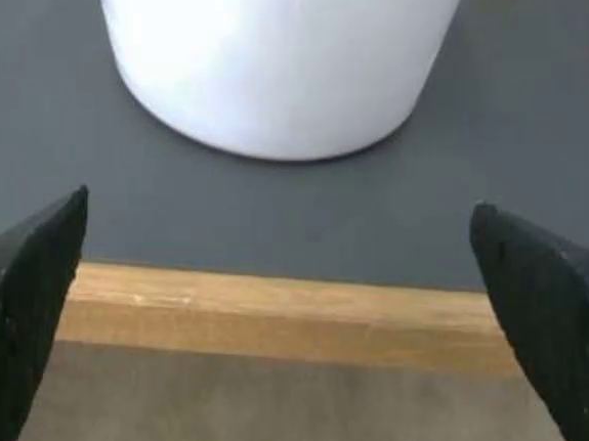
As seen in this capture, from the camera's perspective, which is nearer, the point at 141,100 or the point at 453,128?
the point at 141,100

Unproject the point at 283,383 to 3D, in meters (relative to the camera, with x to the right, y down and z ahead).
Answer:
(-0.029, 0.275, 1.122)

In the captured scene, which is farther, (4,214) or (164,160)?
(164,160)

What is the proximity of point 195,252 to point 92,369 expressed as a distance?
0.971 meters

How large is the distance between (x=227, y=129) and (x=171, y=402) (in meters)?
0.904

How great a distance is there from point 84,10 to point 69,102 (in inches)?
3.50

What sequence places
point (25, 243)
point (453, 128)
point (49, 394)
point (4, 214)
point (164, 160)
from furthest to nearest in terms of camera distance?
point (49, 394), point (453, 128), point (164, 160), point (4, 214), point (25, 243)

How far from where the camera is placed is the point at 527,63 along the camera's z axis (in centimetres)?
35.5

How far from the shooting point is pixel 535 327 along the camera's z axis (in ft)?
0.339

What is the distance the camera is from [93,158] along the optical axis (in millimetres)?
233

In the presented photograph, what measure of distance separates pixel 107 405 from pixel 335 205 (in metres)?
0.929

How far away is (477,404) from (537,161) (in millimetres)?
993

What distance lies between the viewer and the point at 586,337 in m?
0.091

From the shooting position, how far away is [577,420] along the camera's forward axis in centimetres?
9.4

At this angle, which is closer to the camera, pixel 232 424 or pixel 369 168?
pixel 369 168

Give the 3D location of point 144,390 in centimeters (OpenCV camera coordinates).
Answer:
(-32.7, 27.8, 105.2)

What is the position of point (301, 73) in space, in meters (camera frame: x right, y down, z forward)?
(0.002, -0.047, 0.214)

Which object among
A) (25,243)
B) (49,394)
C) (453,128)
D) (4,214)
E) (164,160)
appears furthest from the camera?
(49,394)

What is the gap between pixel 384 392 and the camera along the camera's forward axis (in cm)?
115.2

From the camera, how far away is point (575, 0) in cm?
44.1

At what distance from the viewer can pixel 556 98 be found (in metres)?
0.332

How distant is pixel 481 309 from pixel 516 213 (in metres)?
0.057

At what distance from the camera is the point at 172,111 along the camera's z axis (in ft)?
0.780
